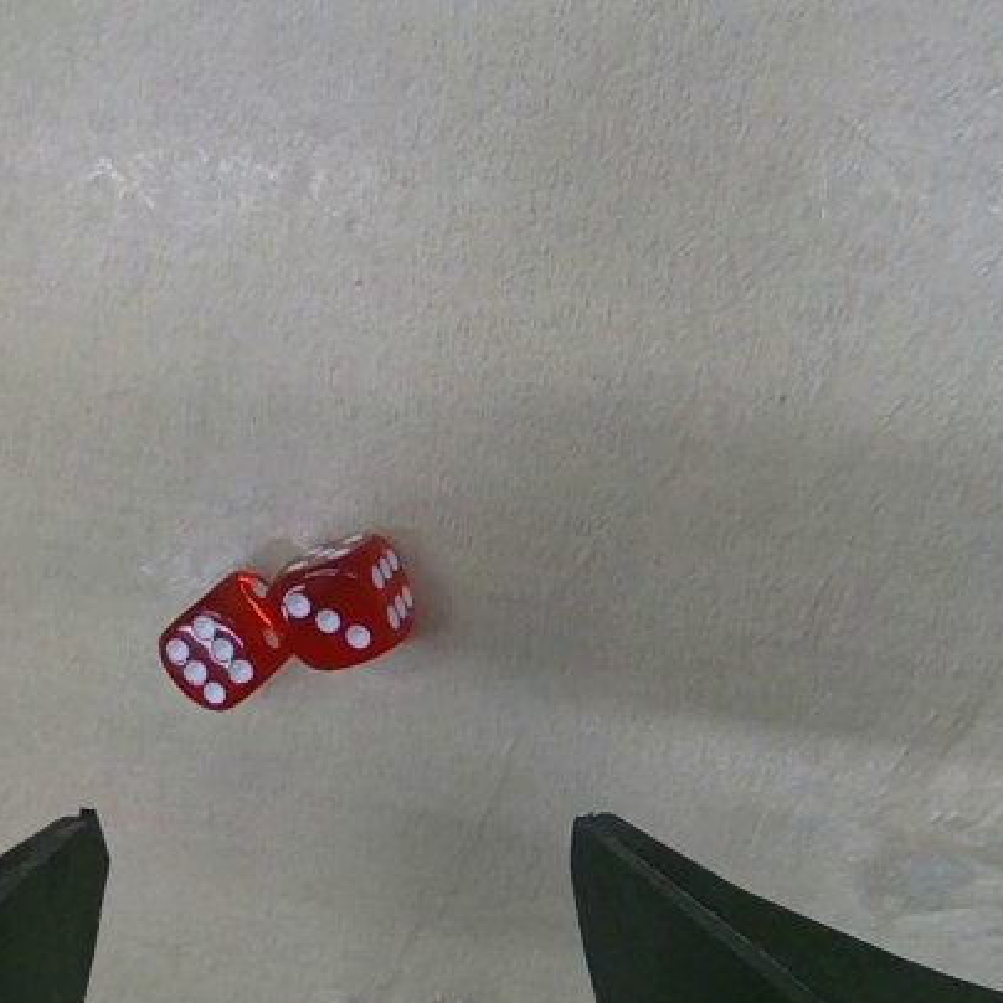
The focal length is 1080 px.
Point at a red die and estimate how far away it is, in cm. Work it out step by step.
Pixel: (346, 599)
Edges: (285, 624), (409, 579)
Span in pixels = √((409 − 285)² + (624 − 579)²) = 132 px
Real span ≈ 2.1 cm
Distance from the camera = focal length × real span ÷ span in pixels = 1080 × 2.1 ÷ 132 = 17.2 cm
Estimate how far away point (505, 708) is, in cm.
18.5
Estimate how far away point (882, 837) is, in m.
0.17
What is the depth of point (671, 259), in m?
0.15
